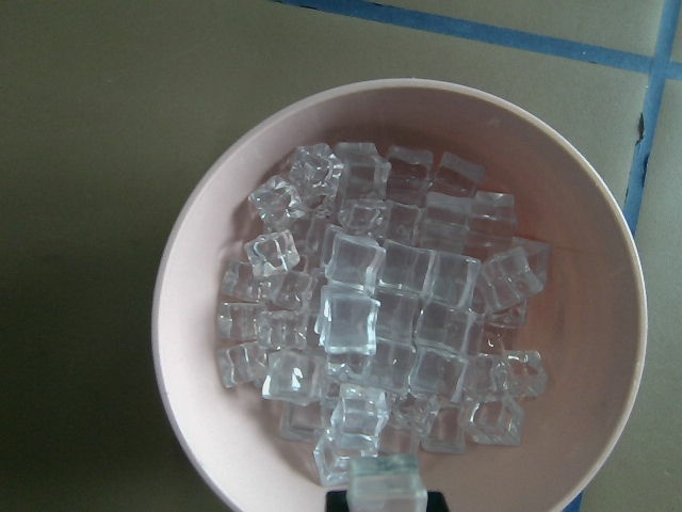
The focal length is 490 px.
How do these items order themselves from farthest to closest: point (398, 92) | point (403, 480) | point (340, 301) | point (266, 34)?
1. point (266, 34)
2. point (340, 301)
3. point (398, 92)
4. point (403, 480)

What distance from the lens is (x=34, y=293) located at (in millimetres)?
289

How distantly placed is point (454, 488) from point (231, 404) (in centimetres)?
11.9

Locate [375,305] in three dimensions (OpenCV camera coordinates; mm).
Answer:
(16, 25, 238)

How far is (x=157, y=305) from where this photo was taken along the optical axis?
0.195m

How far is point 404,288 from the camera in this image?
239 millimetres

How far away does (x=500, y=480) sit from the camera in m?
0.238

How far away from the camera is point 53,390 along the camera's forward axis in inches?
11.51

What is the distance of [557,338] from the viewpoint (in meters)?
0.249

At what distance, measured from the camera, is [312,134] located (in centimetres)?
22.3

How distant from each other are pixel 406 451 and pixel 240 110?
21.0cm

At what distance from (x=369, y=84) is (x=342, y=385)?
14.1cm

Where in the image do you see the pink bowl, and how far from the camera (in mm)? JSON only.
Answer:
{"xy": [187, 320], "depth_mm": 219}

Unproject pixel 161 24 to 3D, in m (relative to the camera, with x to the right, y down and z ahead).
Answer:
(-0.104, -0.132, 0.282)

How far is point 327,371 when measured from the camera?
0.797ft

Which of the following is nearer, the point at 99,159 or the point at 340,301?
the point at 340,301

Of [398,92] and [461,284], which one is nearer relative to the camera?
[398,92]

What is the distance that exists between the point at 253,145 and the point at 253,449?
14.5 centimetres
